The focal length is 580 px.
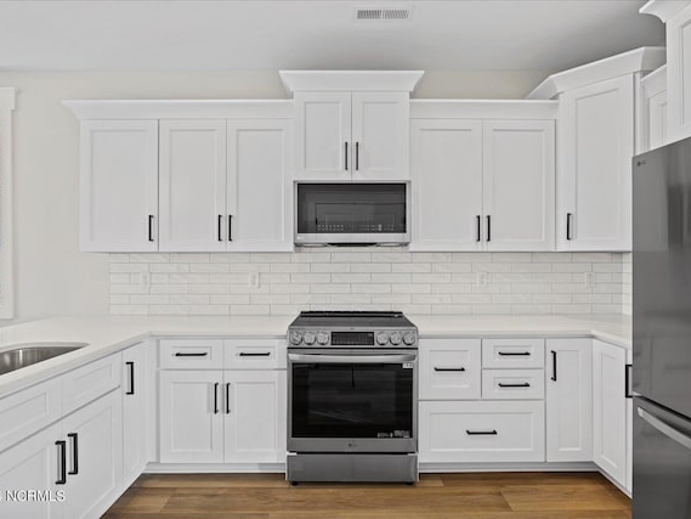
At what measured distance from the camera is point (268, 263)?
3945 millimetres

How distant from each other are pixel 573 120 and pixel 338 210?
5.00ft

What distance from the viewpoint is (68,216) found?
3.97 metres

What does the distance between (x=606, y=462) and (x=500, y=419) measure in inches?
22.5

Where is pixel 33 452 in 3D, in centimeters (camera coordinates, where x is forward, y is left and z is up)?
(200, 108, -67)

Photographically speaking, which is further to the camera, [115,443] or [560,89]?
[560,89]

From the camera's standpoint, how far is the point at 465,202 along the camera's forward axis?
363cm

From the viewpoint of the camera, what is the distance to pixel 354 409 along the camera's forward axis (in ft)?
10.4

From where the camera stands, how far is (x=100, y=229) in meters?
3.62

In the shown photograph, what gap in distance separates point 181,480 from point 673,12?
334 cm

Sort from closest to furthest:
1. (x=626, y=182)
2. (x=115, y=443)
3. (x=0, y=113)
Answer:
(x=115, y=443), (x=626, y=182), (x=0, y=113)

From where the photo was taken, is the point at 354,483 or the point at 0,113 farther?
the point at 0,113

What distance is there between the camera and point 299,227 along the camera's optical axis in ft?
11.6

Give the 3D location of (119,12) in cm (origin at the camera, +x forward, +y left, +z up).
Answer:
(304, 119, 130)

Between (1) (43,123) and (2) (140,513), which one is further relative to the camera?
(1) (43,123)

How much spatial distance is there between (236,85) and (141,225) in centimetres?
116

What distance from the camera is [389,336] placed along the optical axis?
3.18m

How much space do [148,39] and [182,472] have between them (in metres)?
2.53

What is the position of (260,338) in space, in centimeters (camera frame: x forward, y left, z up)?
(324, 47, -44)

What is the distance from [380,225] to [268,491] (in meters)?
1.64

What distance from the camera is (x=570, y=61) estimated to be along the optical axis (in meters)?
3.78

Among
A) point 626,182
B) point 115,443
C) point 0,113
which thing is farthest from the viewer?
point 0,113

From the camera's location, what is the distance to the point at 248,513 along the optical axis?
287 centimetres
